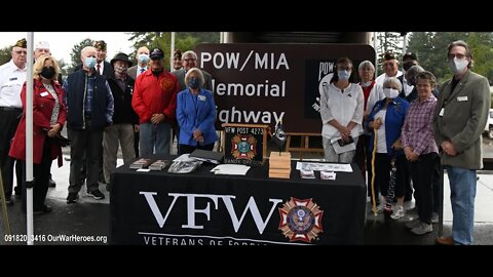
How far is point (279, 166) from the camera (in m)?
3.100
